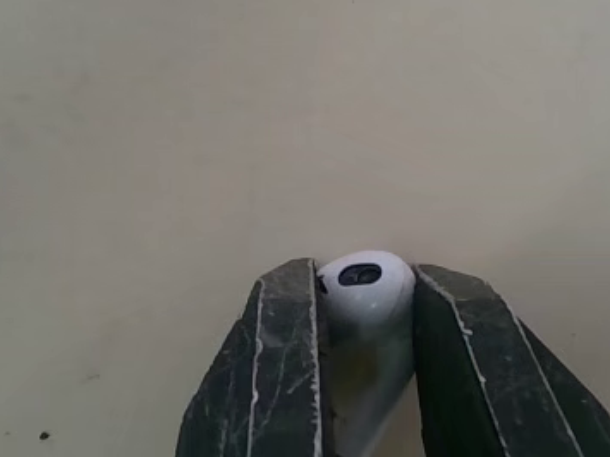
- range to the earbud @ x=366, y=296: 9.1 centimetres
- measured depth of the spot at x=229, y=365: 7.1 centimetres
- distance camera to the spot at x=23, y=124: 11.6 centimetres
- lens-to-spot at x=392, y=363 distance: 9.6 centimetres
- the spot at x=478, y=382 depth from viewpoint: 6.8 centimetres
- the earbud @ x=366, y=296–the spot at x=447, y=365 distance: 1.7 centimetres
